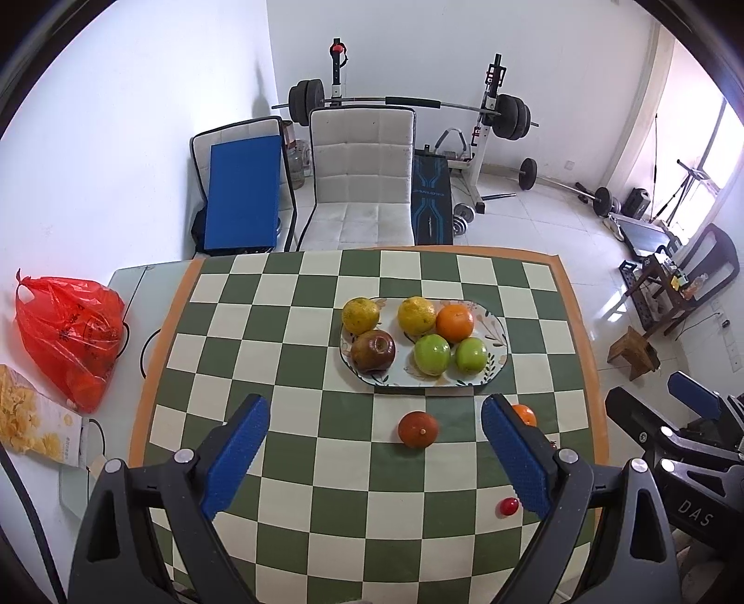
The dark red apple near (373, 351) is how far from the camera?
Roughly 15.7 in.

The red-orange fruit near (417, 429) is how far from the camera?
Roughly 13.8 in.

The oval patterned plate near (496, 330) is how far from the camera?
Roughly 18.2 in.

The white chair near (363, 181) is how far from the camera?
Roughly 42.3 in.

Is the dark red apple near (373, 351) small enough across to fit a 2 in opening? Write 1 for yes and 0 for no.
0

